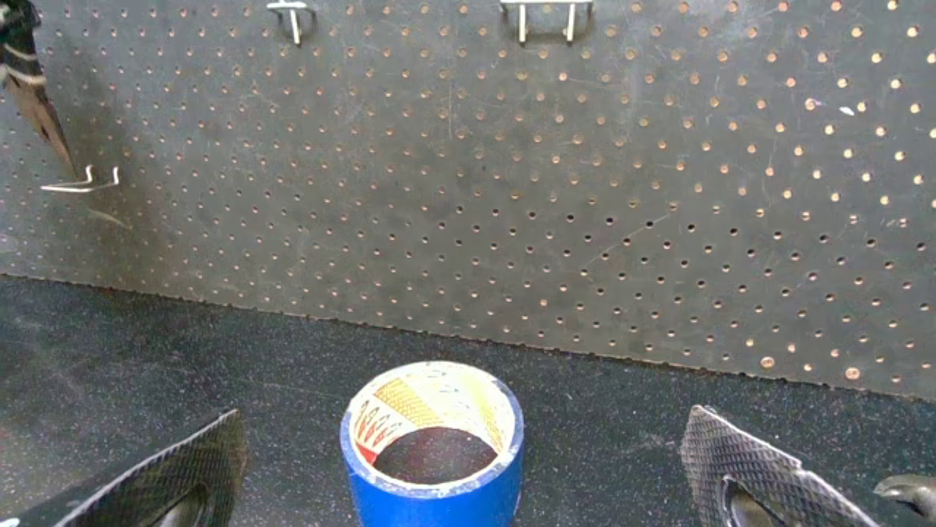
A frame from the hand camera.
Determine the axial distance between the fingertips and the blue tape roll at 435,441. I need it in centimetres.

13.3

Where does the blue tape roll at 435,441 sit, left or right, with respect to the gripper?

left

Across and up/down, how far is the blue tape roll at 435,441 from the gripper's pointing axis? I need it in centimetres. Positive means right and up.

[-2.1, -15.7]

